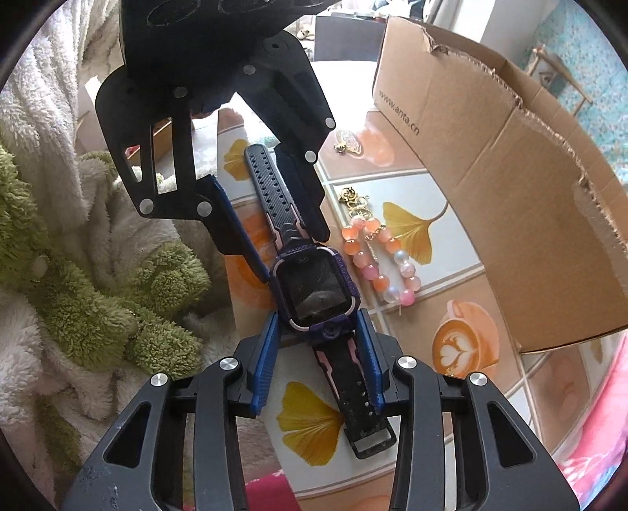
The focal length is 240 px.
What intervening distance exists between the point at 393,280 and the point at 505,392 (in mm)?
116

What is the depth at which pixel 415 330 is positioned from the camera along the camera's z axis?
0.127m

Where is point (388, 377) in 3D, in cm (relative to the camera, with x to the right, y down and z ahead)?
(2.3, 4.2, 7.4)

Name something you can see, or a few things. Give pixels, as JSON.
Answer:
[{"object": "bead bracelet", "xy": [379, 261]}, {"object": "cardboard box", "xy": [510, 188]}]

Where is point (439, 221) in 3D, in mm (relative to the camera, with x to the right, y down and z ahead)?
(89, -28, 163)

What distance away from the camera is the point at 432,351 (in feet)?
0.399

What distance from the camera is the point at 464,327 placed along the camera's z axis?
0.422 feet

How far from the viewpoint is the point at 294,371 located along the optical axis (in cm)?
12.5

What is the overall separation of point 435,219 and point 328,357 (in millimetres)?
124

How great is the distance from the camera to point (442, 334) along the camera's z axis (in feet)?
0.415

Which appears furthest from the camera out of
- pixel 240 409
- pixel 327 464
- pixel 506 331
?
pixel 506 331

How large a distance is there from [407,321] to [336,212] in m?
0.083

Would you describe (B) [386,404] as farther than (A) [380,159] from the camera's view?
No

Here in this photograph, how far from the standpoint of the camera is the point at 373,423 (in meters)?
0.101

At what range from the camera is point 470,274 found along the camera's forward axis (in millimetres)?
145

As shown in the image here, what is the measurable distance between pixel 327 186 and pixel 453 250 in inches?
3.98

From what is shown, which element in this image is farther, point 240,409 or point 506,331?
point 506,331

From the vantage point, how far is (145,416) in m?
0.050
